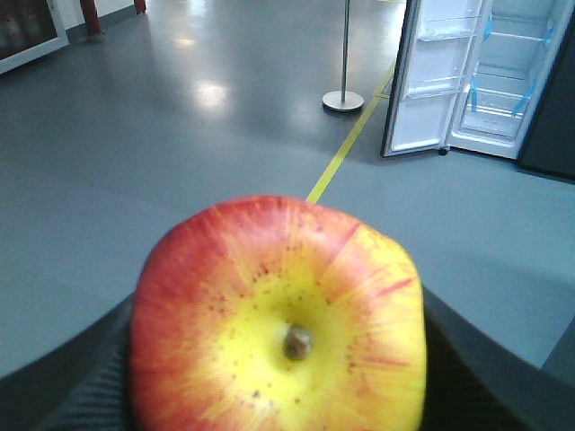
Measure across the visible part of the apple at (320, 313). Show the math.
Physical size: about 6.0 cm
Edge pixels: (132, 313), (423, 313)
Size in pixels = 423 - 132 = 291 px
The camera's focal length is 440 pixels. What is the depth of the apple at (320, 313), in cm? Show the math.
Distance = focal length * physical size / size in pixels = 440 * 6.0 / 291 = 9.1 cm
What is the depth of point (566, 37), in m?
1.929
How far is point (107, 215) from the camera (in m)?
2.021
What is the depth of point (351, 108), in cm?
284.2
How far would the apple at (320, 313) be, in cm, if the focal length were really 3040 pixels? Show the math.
Distance = focal length * physical size / size in pixels = 3040 * 6.0 / 291 = 62.7 cm
